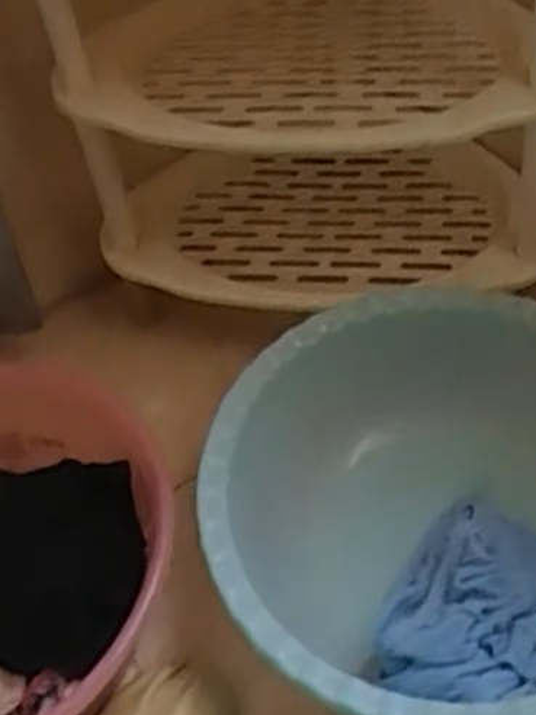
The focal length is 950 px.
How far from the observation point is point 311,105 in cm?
82.7

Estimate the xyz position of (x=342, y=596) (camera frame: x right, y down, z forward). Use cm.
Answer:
(6.1, 18.9, 80.4)

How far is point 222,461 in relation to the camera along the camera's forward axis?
2.577 ft

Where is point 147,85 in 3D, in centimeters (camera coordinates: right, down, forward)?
(-11.5, -25.8, 88.3)

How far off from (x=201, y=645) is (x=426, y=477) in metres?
0.23

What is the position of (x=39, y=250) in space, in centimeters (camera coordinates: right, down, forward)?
(-24.8, -11.8, 104.9)

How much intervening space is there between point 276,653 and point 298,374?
0.842 feet

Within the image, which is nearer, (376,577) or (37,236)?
(376,577)

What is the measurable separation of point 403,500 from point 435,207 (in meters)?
0.33

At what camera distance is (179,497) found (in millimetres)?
918

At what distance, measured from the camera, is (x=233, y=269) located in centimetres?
98.2

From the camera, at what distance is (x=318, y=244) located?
100.1cm

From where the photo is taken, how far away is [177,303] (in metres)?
1.07

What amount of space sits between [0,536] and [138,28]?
478mm

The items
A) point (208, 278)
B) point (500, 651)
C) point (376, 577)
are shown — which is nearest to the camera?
point (500, 651)

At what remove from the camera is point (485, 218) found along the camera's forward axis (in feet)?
3.25

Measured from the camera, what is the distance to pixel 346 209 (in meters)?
1.03

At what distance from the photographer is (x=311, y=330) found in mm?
868

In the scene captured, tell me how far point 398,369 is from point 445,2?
1.201ft

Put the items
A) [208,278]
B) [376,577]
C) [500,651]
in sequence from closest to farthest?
[500,651], [376,577], [208,278]

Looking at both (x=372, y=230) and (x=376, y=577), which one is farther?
(x=372, y=230)

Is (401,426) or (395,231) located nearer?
(401,426)

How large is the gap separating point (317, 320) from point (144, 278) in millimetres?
189
